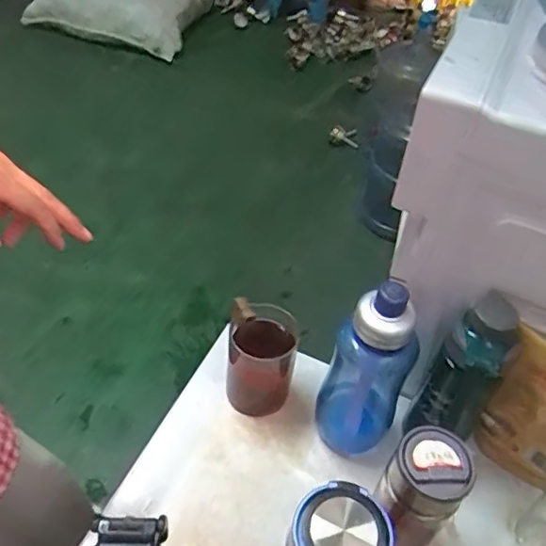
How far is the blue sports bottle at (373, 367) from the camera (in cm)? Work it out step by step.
Endpoints: (402, 284), (336, 453)
Physical span: about 19.1 cm
Apparent span = sqrt((402 - 336)^2 + (453 - 284)^2) = 181 px
Focal length: about 570 px
Depth = focal length * physical span / apparent span = 570 * 19.1 / 181 = 60.1 cm
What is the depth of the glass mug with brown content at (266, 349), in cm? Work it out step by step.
Endpoints: (269, 303), (253, 417)
Physical span: about 13.6 cm
Apparent span = sqrt((269 - 253)^2 + (417 - 303)^2) = 115 px
Depth = focal length * physical span / apparent span = 570 * 13.6 / 115 = 67.4 cm
